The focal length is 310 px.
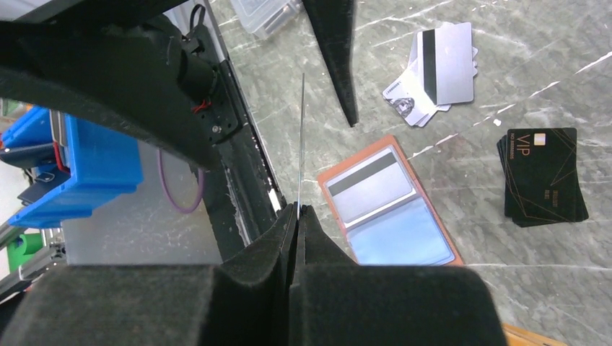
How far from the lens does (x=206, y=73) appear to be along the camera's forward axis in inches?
17.79

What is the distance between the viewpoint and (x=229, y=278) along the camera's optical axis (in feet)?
0.128

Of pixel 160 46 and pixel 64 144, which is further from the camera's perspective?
pixel 64 144

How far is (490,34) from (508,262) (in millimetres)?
231

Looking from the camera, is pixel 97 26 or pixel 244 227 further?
pixel 244 227

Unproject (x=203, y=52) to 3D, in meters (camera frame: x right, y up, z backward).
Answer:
(-0.170, 0.187, -0.491)

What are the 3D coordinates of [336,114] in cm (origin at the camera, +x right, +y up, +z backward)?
(3.1, 7.1, -39.1)

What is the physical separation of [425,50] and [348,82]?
0.263 m

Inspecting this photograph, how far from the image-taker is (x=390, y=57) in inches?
14.43

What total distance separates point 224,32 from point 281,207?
29.2 cm

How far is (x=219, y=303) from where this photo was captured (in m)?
0.035

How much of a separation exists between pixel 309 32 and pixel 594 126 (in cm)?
32.6

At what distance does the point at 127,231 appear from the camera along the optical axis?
54.7 cm

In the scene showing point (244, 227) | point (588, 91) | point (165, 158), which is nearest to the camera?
point (588, 91)

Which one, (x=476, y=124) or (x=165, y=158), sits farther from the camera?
(x=165, y=158)

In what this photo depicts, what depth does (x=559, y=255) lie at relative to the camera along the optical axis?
0.280 meters

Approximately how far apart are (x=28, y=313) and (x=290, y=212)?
10.2 cm

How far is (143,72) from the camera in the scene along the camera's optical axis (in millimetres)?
142

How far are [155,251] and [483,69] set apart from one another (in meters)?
0.528

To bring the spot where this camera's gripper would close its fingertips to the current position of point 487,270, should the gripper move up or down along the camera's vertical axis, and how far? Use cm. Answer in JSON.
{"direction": "down", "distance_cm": 7.8}

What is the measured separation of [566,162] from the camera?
11.04 inches

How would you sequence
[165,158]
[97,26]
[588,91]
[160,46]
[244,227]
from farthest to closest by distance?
[165,158], [244,227], [160,46], [588,91], [97,26]

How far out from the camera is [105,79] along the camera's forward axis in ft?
0.390

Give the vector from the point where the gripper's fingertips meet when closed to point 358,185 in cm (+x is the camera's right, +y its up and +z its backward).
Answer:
(5.9, 0.2, -21.2)

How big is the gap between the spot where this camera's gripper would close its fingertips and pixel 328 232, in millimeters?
241

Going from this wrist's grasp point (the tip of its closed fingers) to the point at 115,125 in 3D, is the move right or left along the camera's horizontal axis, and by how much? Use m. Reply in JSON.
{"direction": "left", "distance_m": 0.073}

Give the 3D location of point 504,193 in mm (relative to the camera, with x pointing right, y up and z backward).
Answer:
(188, -21, -304)
